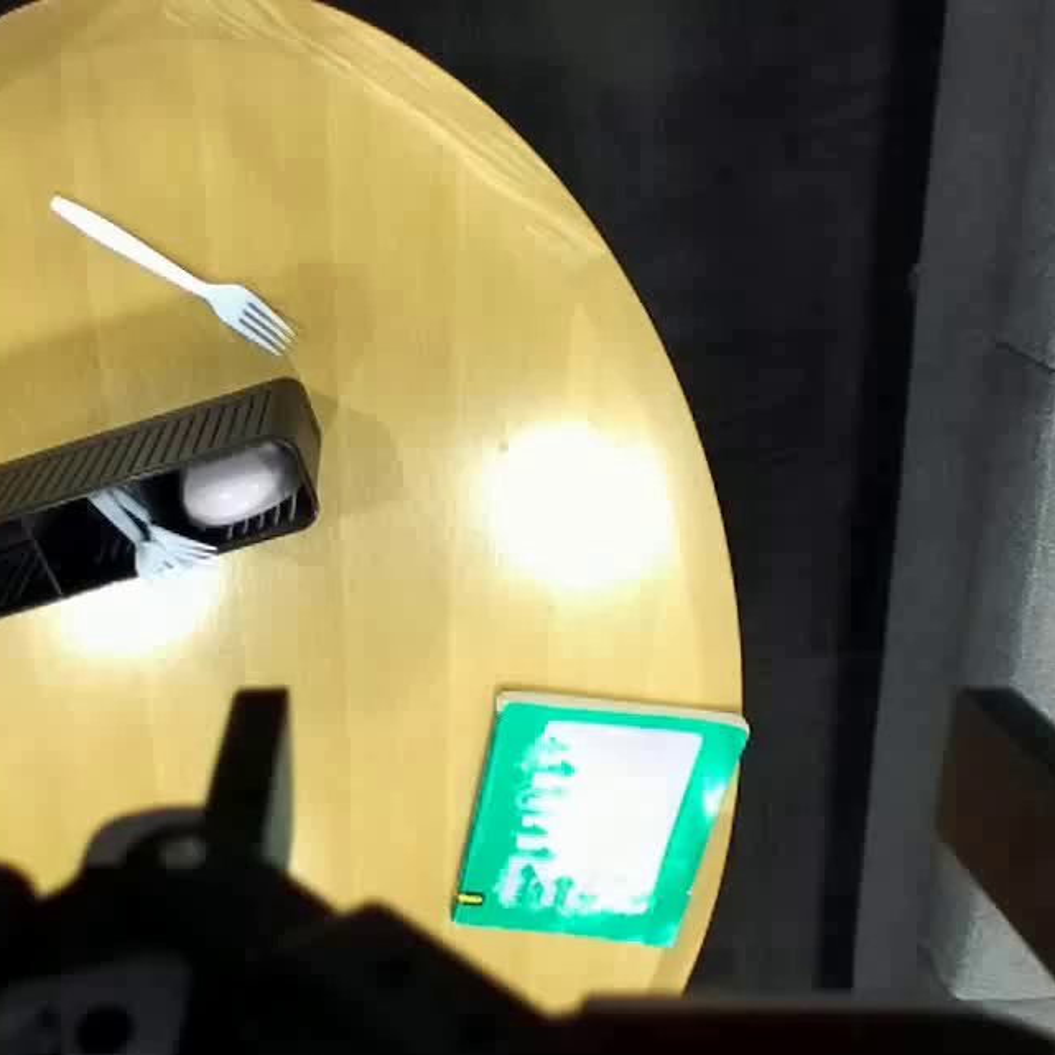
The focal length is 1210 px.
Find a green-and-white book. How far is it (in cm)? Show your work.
Position in the image: (590, 818)
Edges: (476, 806), (712, 833)
Size in pixels = sqrt((712 - 476)^2 + (833 - 806)^2) = 238 px
Actual size: about 19.7 cm
Depth = focal length * actual size / size in pixels = 1210 * 19.7 / 238 = 100.2 cm
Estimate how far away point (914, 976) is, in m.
1.372
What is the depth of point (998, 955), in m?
1.137
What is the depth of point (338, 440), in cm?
81.9
